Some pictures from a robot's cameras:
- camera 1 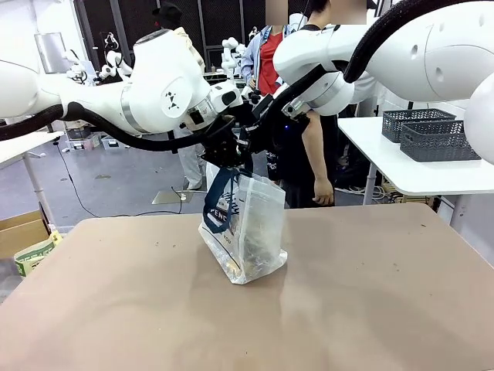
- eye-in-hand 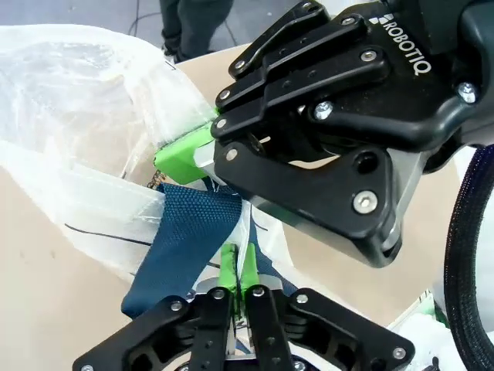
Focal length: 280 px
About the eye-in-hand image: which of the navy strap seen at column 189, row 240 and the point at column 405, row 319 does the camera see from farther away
point at column 405, row 319
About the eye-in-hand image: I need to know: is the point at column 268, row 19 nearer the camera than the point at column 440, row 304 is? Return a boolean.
false
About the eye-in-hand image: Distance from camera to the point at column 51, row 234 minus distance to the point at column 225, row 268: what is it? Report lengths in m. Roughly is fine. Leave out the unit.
0.21
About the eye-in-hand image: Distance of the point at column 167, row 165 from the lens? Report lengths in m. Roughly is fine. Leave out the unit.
0.13
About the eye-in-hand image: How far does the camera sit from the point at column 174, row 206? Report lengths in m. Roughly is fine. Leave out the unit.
0.12
